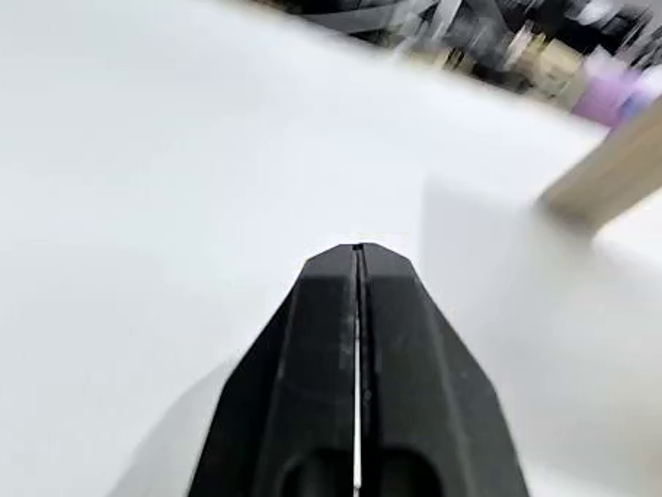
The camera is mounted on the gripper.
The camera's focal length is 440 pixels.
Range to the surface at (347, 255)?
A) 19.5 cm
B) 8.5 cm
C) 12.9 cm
B) 8.5 cm
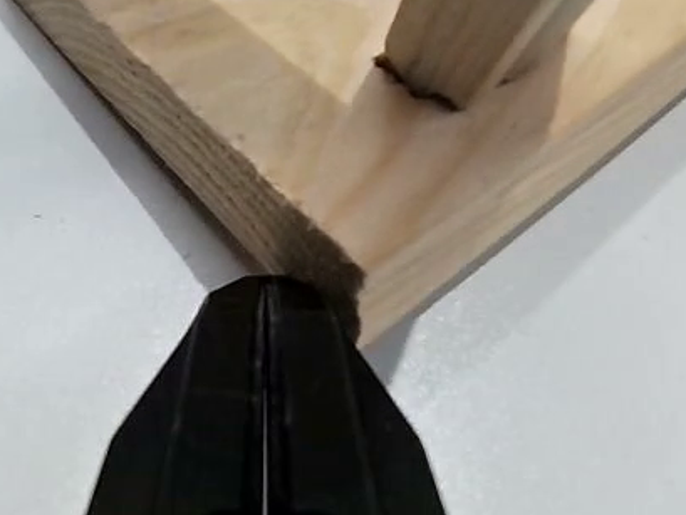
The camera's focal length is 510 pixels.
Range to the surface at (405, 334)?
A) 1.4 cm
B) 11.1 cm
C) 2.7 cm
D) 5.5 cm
B) 11.1 cm
